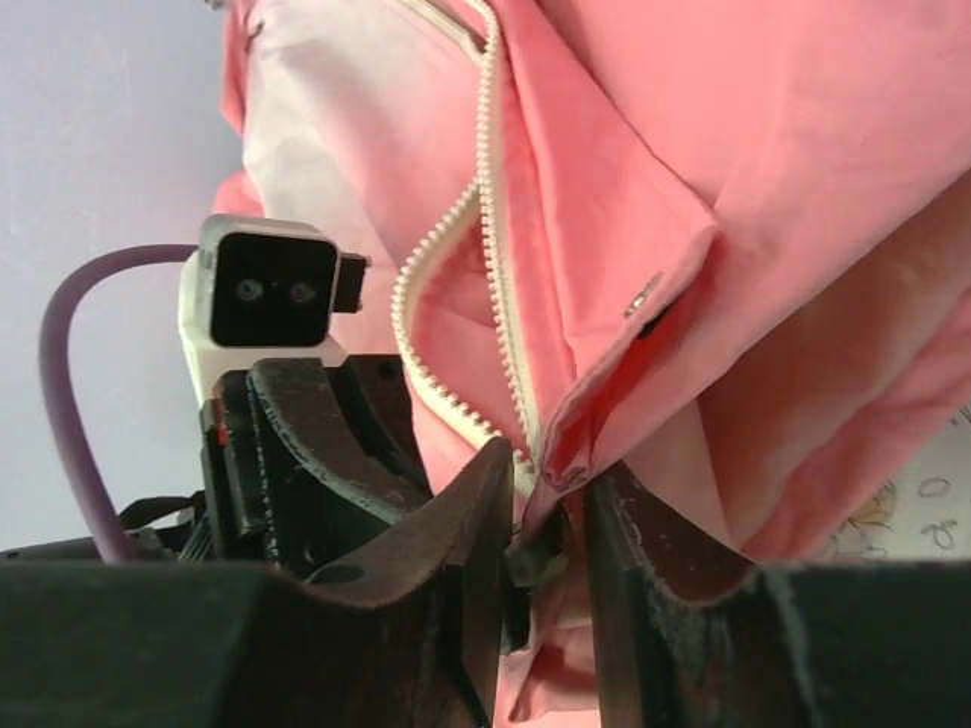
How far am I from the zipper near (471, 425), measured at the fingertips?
1.8 cm
